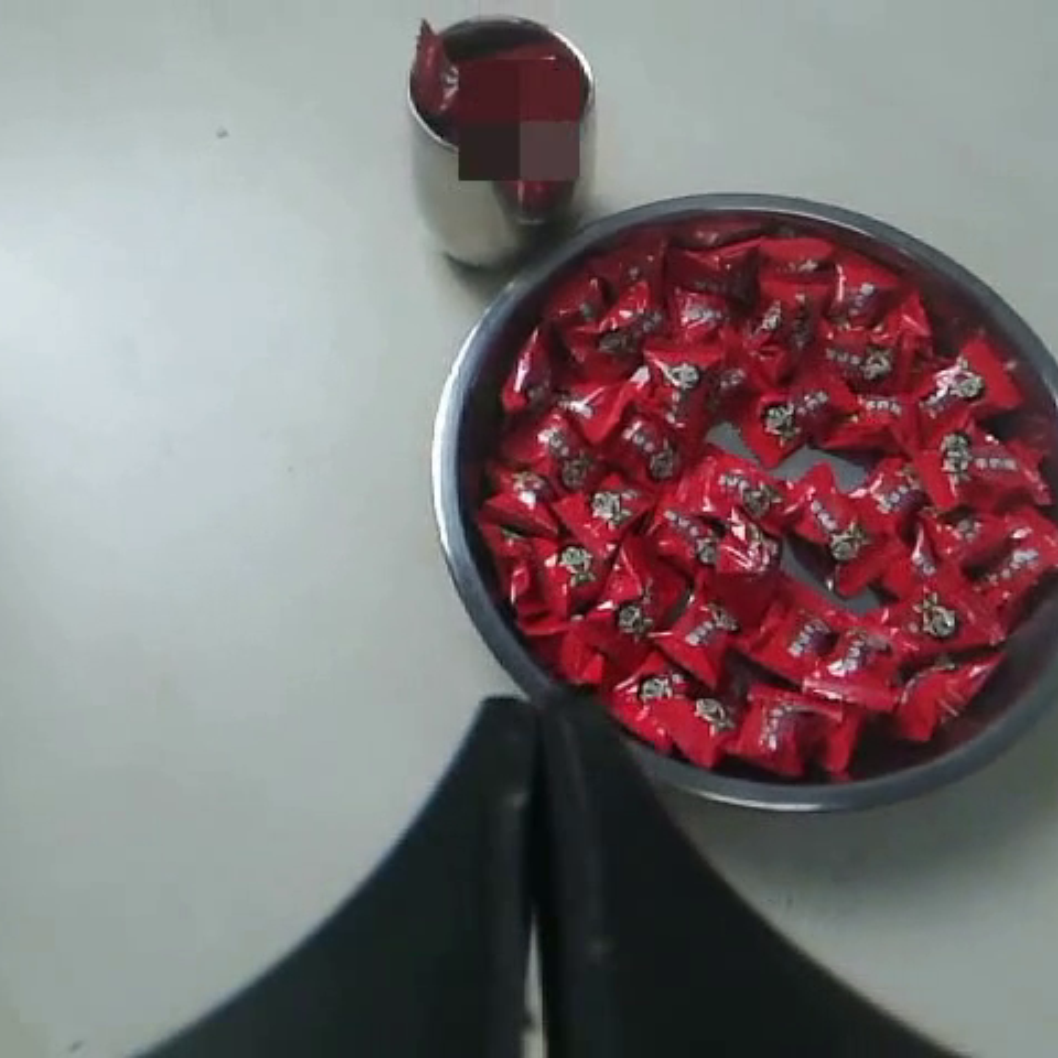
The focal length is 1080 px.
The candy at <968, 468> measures 3.9 centimetres across.
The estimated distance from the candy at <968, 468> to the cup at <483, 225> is 19.7 centimetres.
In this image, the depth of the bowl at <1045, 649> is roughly 35.8 centimetres.
